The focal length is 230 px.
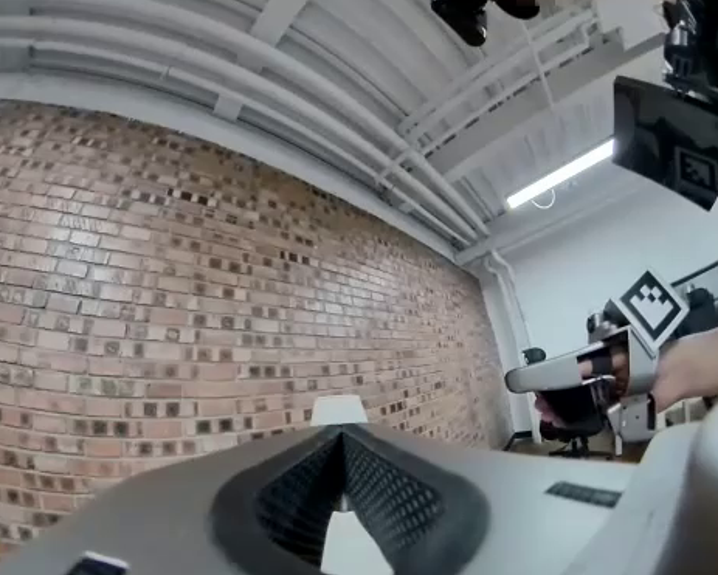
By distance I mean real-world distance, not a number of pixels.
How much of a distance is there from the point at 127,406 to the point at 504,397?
10.582 ft

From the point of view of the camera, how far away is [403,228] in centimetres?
197.4

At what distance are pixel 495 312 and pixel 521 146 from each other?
1.906 meters

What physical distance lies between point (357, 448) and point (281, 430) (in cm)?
82.2

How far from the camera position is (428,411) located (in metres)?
1.323

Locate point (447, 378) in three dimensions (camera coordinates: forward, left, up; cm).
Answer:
(159.9, -65.7, -65.5)

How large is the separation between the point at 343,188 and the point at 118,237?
1.356m

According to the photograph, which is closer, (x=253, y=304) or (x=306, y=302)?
(x=253, y=304)

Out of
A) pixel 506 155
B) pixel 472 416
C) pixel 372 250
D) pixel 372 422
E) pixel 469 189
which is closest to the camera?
pixel 372 422

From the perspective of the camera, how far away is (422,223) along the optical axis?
7.644ft

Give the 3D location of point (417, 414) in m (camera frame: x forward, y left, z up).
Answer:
(1.248, -0.361, -0.736)

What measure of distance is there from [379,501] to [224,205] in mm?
1118

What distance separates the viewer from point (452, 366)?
1.710 metres

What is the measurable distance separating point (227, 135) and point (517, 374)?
1524 millimetres

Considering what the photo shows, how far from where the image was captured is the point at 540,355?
1720 millimetres

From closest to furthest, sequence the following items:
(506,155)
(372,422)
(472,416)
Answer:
(372,422) < (472,416) < (506,155)

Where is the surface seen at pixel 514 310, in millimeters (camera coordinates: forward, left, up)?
(2459, -1775, -237)

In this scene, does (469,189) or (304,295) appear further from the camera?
(469,189)

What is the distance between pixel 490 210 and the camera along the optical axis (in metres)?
2.616

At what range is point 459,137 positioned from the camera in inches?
68.39

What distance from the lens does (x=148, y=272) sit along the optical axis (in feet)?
1.969

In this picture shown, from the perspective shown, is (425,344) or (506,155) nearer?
(425,344)

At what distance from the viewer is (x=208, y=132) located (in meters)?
0.968
